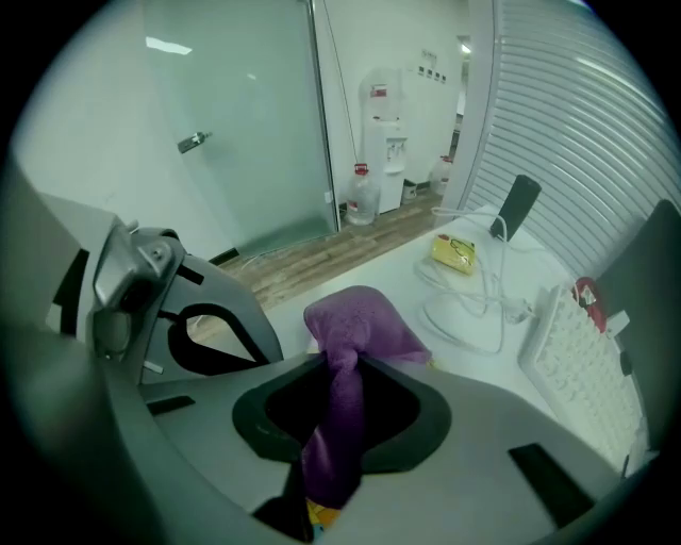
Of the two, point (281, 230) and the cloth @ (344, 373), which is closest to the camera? The cloth @ (344, 373) sits closer.
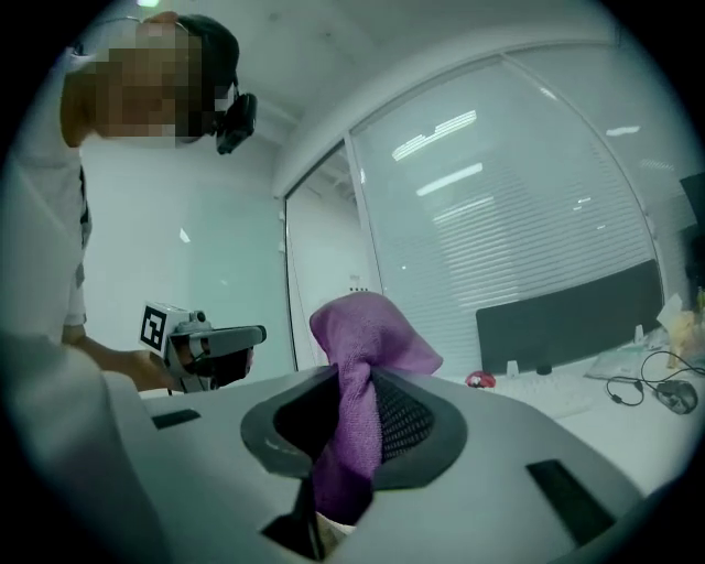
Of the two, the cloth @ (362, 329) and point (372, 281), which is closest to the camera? The cloth @ (362, 329) sits closer.
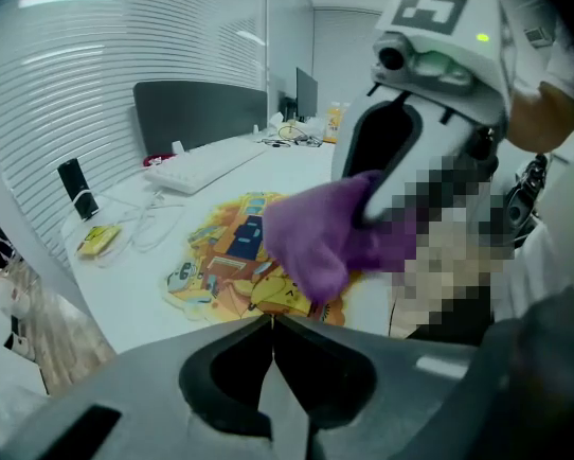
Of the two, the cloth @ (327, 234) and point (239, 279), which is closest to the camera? The cloth @ (327, 234) sits closer.
